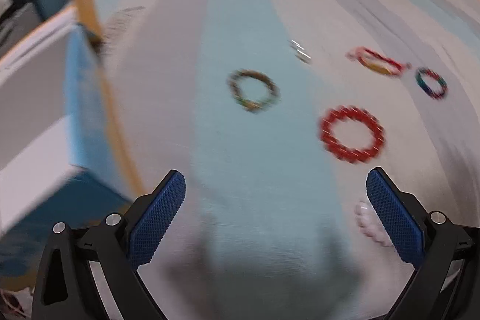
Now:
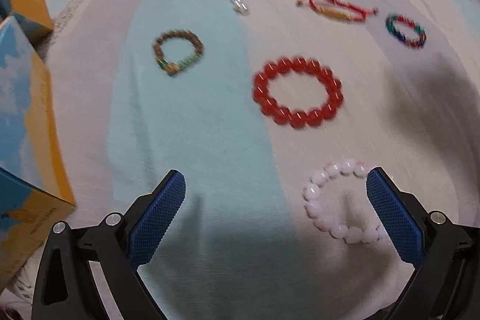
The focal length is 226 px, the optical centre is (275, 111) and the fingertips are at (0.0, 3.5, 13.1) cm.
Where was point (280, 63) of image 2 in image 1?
[339, 110]
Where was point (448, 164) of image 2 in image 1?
[456, 195]
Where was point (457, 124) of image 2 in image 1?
[465, 163]
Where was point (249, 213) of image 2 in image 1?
[318, 223]
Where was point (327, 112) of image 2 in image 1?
[373, 152]
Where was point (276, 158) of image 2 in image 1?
[336, 184]
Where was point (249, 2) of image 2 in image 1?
[308, 49]
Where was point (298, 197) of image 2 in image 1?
[351, 212]
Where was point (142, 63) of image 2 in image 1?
[220, 95]
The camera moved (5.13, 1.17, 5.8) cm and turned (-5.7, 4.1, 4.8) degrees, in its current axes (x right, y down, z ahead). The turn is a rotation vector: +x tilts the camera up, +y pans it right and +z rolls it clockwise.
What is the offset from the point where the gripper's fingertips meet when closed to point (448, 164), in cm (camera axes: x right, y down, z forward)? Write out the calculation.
Same point in image 1: (456, 195)
Lens distortion: too large to triangulate
Depth ≈ 16.1 cm
Right of the camera ≈ 16.2 cm
Down from the camera ≈ 5.0 cm
Offset = (right, down, depth) − fingertips = (16.2, 5.0, 16.1) − (0.0, 3.5, 13.1) = (16.2, 1.5, 3.0) cm
Would the fingertips close on that exact spot? no
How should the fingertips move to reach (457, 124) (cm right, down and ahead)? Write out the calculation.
Same point in image 1: (465, 163)
Lens distortion: too large to triangulate
Depth ≈ 18.4 cm
Right of the camera ≈ 19.5 cm
Down from the camera ≈ 1.5 cm
Offset = (right, down, depth) − fingertips = (19.5, 1.5, 18.4) − (0.0, 3.5, 13.1) = (19.5, -2.0, 5.3) cm
Would the fingertips close on that exact spot? no
